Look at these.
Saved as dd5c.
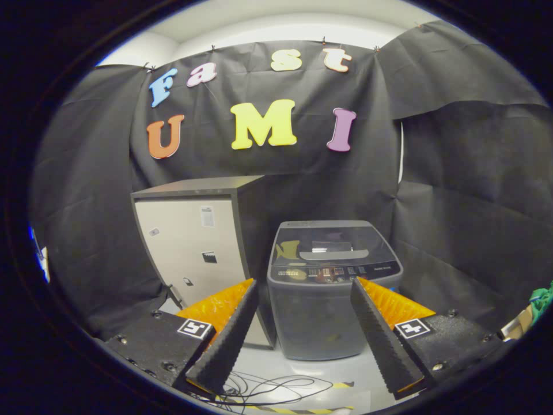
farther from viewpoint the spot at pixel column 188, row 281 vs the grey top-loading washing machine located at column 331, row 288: the spot at pixel column 188, row 281
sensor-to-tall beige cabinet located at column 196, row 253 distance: 49.7 cm
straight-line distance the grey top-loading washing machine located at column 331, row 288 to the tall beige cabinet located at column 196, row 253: 39.1 cm
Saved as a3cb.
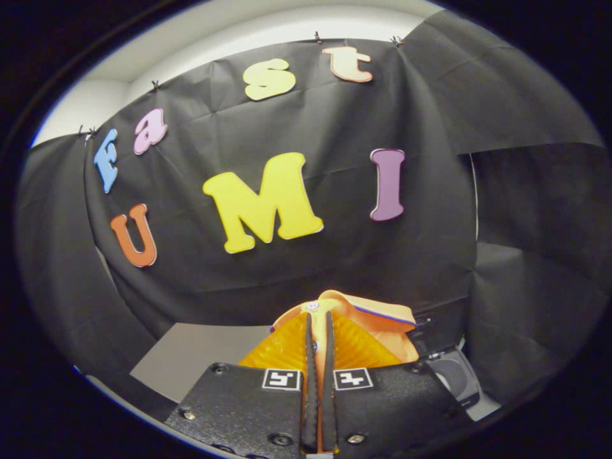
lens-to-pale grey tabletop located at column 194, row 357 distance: 31.0 cm
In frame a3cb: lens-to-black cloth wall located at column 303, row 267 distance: 74.4 cm
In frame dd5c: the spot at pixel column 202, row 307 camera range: 9.7 cm
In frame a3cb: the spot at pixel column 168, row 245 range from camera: 69.8 cm
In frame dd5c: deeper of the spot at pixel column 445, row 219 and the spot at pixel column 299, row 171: the spot at pixel column 299, row 171
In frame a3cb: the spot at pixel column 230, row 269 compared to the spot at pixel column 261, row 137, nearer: the spot at pixel column 261, row 137
